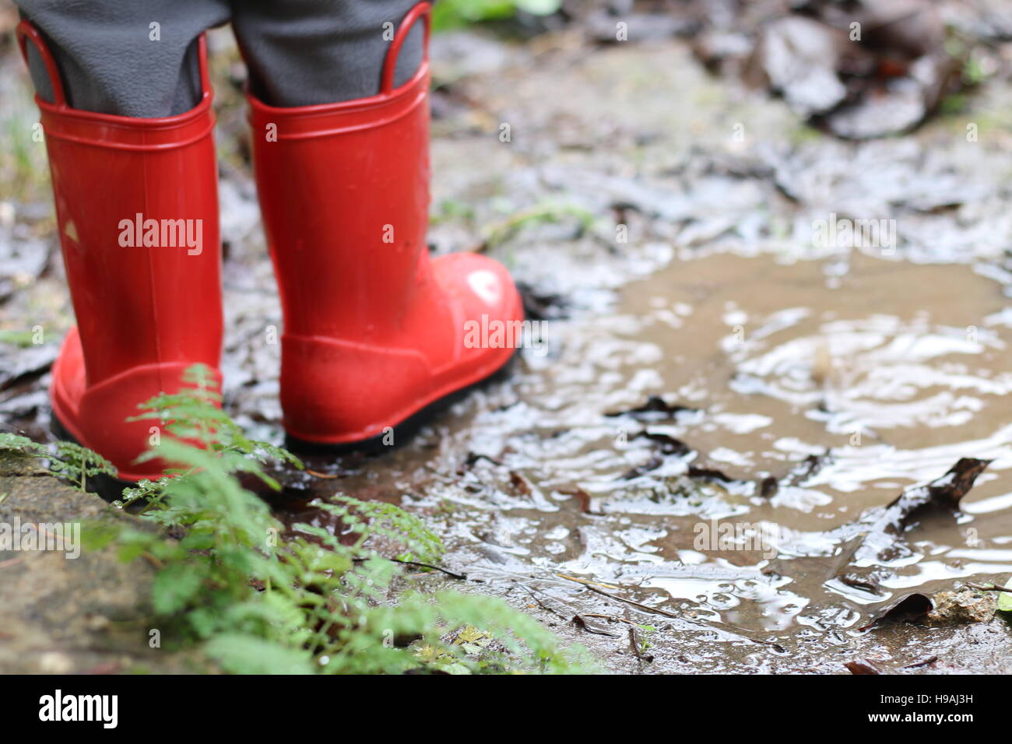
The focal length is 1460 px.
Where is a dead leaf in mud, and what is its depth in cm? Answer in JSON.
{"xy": [901, 518], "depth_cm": 78.4}
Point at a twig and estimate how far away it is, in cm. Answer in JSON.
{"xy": [620, 598], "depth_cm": 73.4}
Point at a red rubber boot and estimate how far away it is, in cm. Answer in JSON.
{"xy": [131, 260], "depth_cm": 76.5}
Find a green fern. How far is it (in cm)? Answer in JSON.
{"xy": [300, 570], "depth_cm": 61.8}
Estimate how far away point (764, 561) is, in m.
0.766
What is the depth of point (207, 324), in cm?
81.3
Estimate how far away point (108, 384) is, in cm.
79.7
